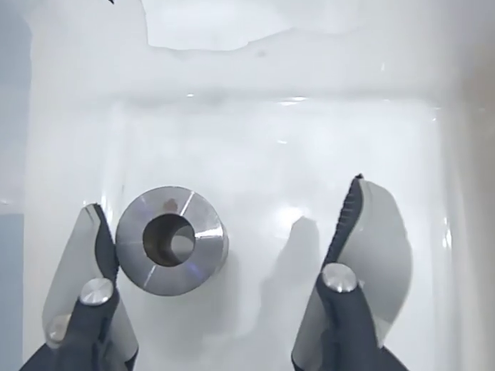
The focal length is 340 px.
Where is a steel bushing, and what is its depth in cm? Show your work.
Position in the image: (170, 248)
Opposite edges: (127, 275), (211, 206)
Size in the image = √((211 − 127)² + (275 − 206)²) = 109 px
Physical size ≈ 3.6 cm
Depth = focal length × physical size / size in the image = 340 × 3.6 / 109 = 11.2 cm
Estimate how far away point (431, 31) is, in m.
0.123
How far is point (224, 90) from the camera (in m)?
0.171
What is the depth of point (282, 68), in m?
0.152
